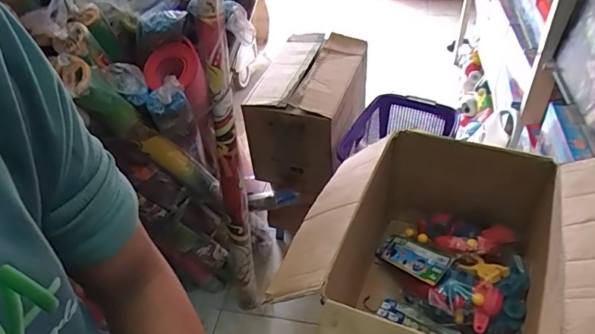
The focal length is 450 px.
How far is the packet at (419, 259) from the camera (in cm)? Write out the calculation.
Edges: (382, 243), (445, 272)
True size: about 13.6 cm
Size in pixels = sqrt((445 - 382)^2 + (272 - 243)^2) = 69 px
Depth = focal length * true size / size in pixels = 450 * 13.6 / 69 = 88.7 cm
